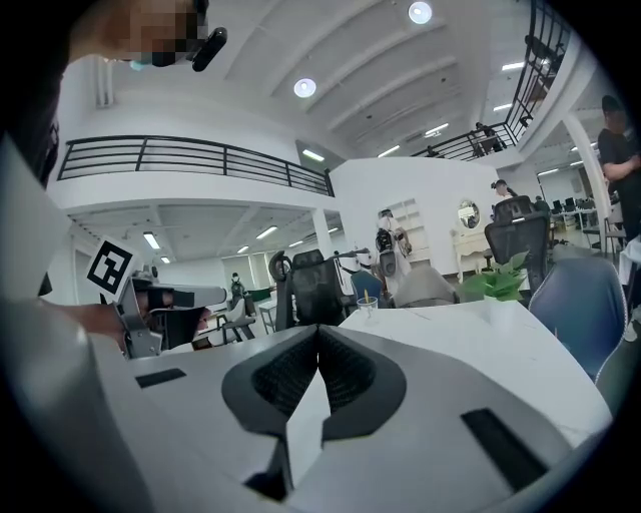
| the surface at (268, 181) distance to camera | 294.1cm. |
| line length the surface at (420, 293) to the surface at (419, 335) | 88.0cm. |
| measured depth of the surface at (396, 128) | 486.1cm. |
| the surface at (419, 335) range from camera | 38.4cm. |
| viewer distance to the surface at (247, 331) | 98.6cm. |
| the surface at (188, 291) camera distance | 15.0cm. |
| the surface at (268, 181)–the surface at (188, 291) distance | 333.8cm. |
